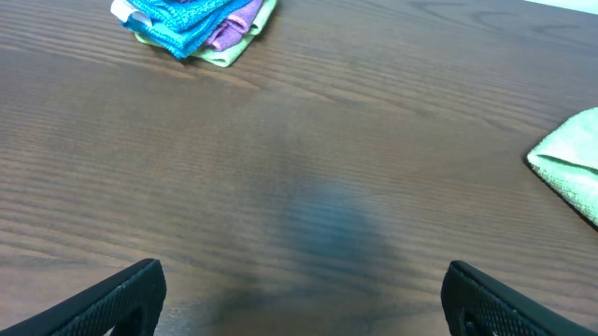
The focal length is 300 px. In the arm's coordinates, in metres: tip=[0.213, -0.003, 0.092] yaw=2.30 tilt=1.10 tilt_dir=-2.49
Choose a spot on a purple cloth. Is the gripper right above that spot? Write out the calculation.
Purple cloth: at (227, 35)
Spot straight below the gripper: (272, 329)
Gap right in the image ≈ -0.063 m
Gap up in the image ≈ 0.251 m
Image right, in the arm's axes = (cos(yaw), sin(yaw)) = (cos(2.30), sin(2.30)) = (-0.666, 0.746)
Image up, in the arm's axes = (-sin(yaw), cos(yaw)) = (-0.746, -0.666)
Move = gap right × image right + gap up × image up = -0.063 × (-0.666, 0.746) + 0.251 × (-0.746, -0.666) = (-0.145, -0.214) m
Goal = tip + move = (0.213, -0.003) + (-0.145, -0.214) = (0.068, -0.217) m
Distance to move = √((-0.145)² + (-0.214)²) = 0.258 m
Lined up (within 0.02 m)? 0.258 ≥ 0.02, so no
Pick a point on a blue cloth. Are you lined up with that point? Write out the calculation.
Blue cloth: at (181, 42)
Spot straight below the gripper: (272, 329)
Gap right in the image ≈ -0.096 m
Gap up in the image ≈ 0.212 m
Image right, in the arm's axes = (cos(yaw), sin(yaw)) = (cos(2.30), sin(2.30)) = (-0.666, 0.746)
Image up, in the arm's axes = (-sin(yaw), cos(yaw)) = (-0.746, -0.666)
Move = gap right × image right + gap up × image up = -0.096 × (-0.666, 0.746) + 0.212 × (-0.746, -0.666) = (-0.094, -0.213) m
Goal = tip + move = (0.213, -0.003) + (-0.094, -0.213) = (0.119, -0.216) m
Distance to move = √((-0.094)² + (-0.213)²) = 0.233 m
Lined up (within 0.02 m)? 0.233 ≥ 0.02, so no
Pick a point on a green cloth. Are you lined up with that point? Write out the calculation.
Green cloth: at (563, 158)
Spot straight below the gripper: (272, 329)
Gap right in the image ≈ 0.252 m
Gap up in the image ≈ 0.142 m
Image right, in the arm's axes = (cos(yaw), sin(yaw)) = (cos(2.30), sin(2.30)) = (-0.666, 0.746)
Image up, in the arm's axes = (-sin(yaw), cos(yaw)) = (-0.746, -0.666)
Move = gap right × image right + gap up × image up = 0.252 × (-0.666, 0.746) + 0.142 × (-0.746, -0.666) = (-0.274, 0.093) m
Goal = tip + move = (0.213, -0.003) + (-0.274, 0.093) = (-0.061, 0.090) m
Distance to move = √((-0.274)² + 0.093²) = 0.289 m
Lined up (within 0.02 m)? 0.289 ≥ 0.02, so no
